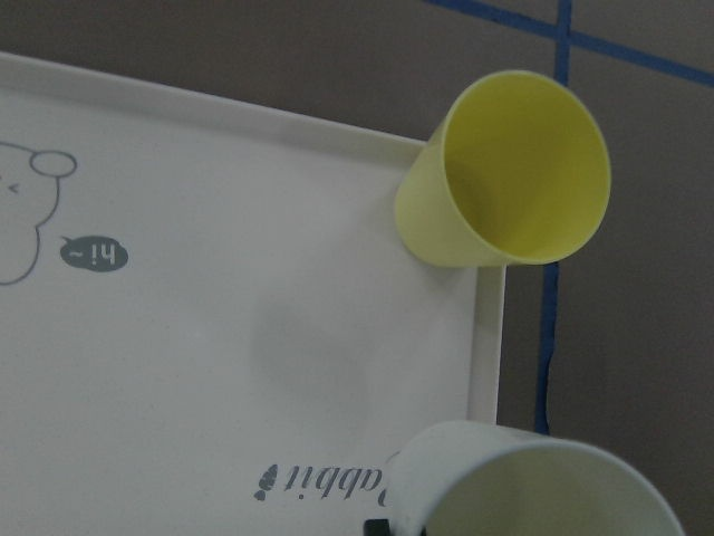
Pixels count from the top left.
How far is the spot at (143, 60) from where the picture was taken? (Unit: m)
Somewhere near 0.256 meters.
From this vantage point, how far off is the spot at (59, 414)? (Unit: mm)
Roughly 227 millimeters.
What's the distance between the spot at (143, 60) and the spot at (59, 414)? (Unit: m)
Around 0.171 meters.
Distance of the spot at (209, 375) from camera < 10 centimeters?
No
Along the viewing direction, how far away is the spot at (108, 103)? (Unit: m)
Roughly 0.247 meters.
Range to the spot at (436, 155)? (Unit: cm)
It's about 19.9 centimeters away.
